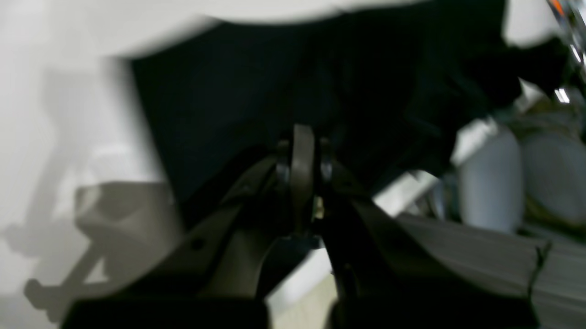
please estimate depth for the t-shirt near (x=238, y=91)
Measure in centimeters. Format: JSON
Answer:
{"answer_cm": 17.8}
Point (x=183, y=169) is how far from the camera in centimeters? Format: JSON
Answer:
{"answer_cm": 16.5}
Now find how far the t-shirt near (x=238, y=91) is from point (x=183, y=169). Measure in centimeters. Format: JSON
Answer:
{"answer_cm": 6.7}
